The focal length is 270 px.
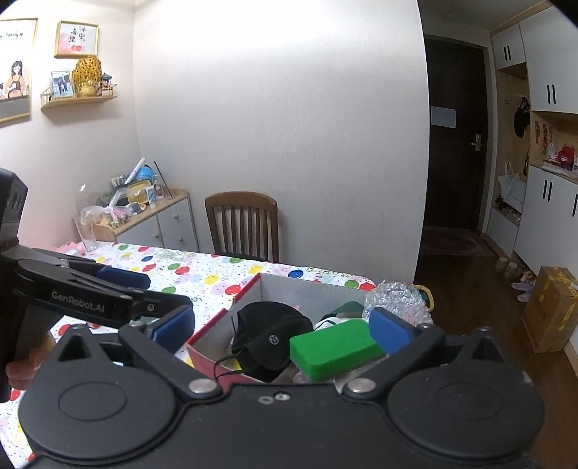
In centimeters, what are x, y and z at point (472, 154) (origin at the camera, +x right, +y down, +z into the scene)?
(202.6, -98.8, 223.8)

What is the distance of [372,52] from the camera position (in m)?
0.942

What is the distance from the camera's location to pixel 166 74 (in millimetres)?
1209

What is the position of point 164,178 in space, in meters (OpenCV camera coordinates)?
(-0.727, -0.417, 1.502)

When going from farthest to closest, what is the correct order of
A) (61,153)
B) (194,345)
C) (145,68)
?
(145,68), (61,153), (194,345)

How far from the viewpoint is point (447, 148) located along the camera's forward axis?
230.3cm

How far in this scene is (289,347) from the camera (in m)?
0.322

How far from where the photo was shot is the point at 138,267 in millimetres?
763

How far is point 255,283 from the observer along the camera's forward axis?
0.486m

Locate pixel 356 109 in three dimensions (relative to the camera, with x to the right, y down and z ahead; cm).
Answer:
(33.2, -62.7, 108.8)

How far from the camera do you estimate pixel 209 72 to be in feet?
3.816

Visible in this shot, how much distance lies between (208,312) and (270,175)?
93.4 centimetres

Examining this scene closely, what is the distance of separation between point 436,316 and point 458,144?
190.3 centimetres

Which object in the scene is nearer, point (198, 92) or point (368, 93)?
point (368, 93)

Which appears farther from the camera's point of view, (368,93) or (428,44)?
(428,44)

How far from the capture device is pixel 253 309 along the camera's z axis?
0.380 meters

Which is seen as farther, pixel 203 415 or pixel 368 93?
pixel 368 93

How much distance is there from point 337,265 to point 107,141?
4.864ft

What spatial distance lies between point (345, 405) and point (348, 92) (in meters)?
1.284

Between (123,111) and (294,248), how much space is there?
1.333 m

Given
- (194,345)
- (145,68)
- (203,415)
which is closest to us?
(203,415)

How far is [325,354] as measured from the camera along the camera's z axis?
27.3 centimetres

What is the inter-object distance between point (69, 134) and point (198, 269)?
1.054 meters
